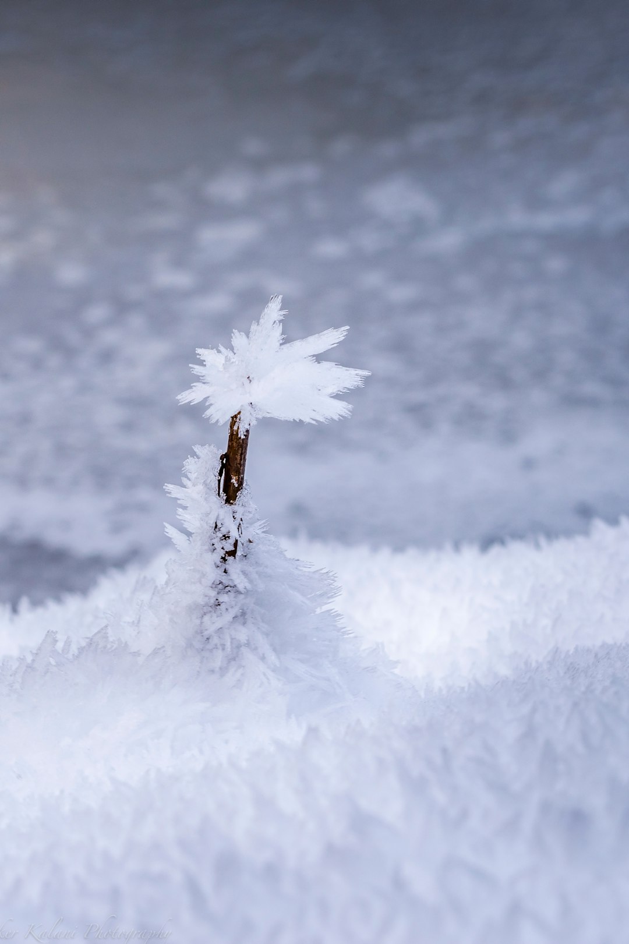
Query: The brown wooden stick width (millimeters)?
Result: 5 mm
